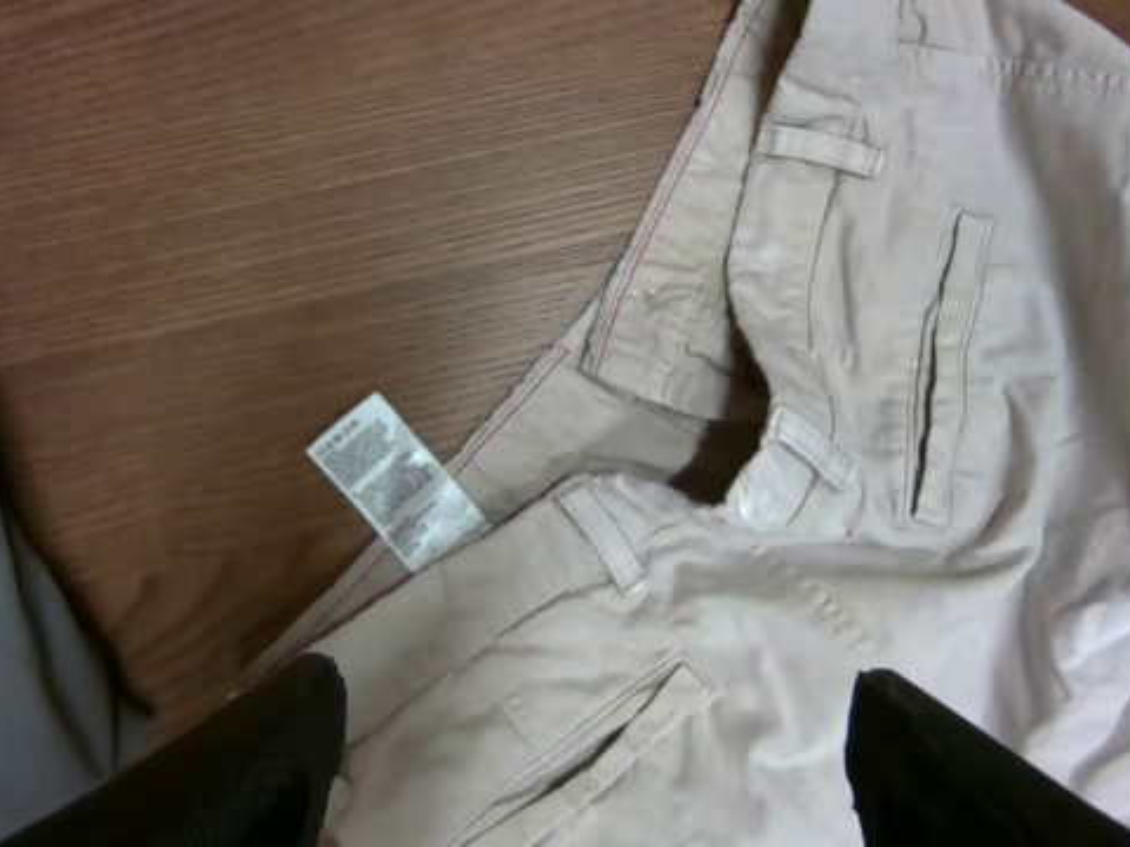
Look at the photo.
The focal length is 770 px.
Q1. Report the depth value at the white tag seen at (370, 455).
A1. The distance from the camera to the white tag seen at (370, 455) is 31.1 cm.

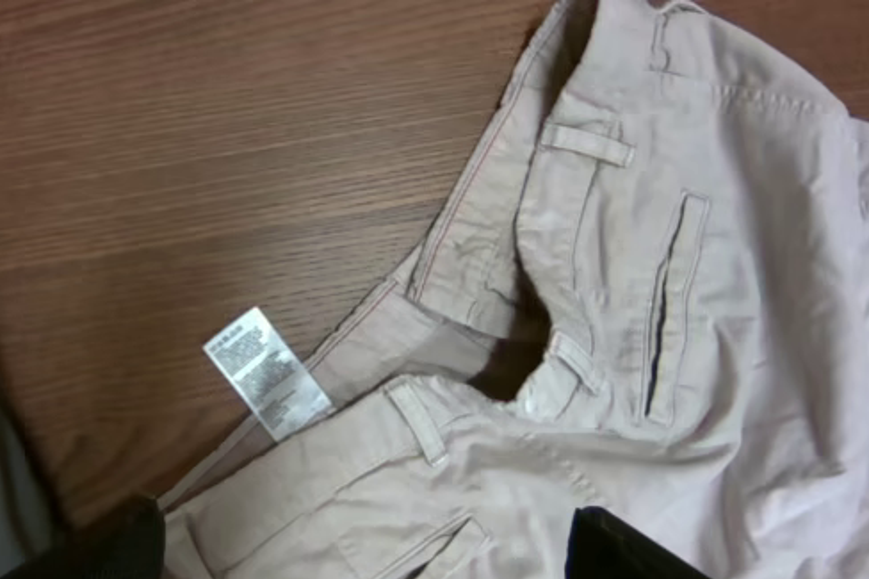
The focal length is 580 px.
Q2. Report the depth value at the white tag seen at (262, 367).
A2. The distance from the camera to the white tag seen at (262, 367) is 32.0 cm.

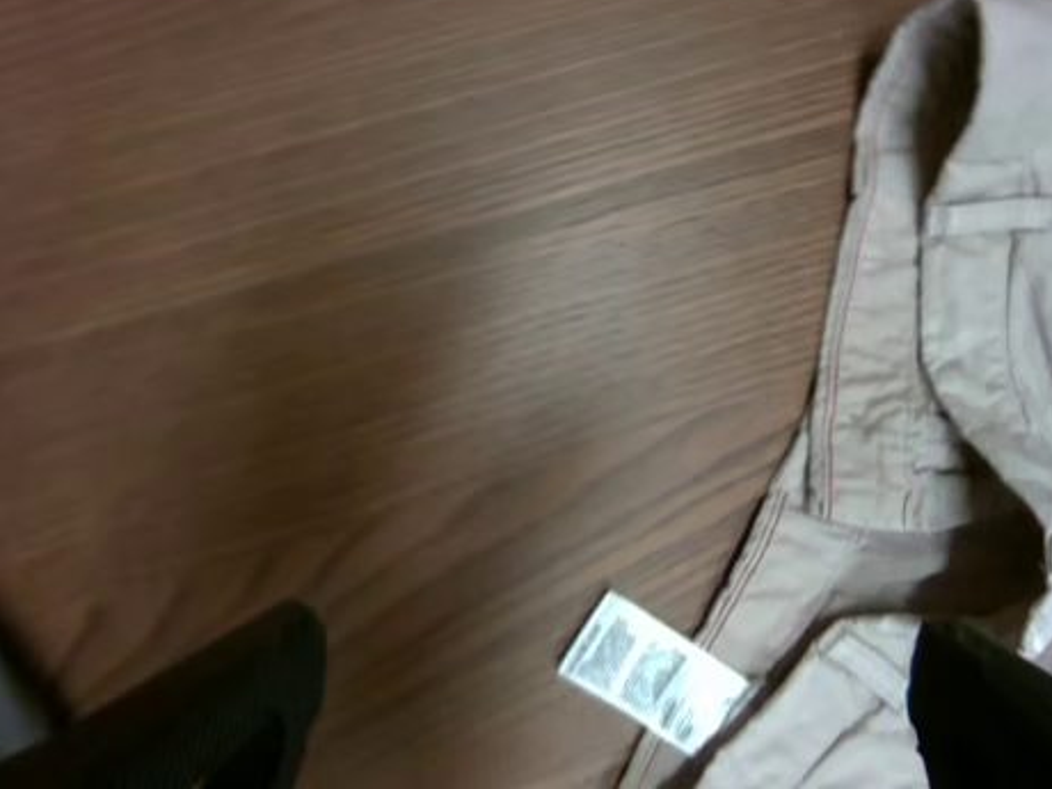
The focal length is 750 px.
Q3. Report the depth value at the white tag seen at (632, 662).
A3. The distance from the camera to the white tag seen at (632, 662) is 29.1 cm.

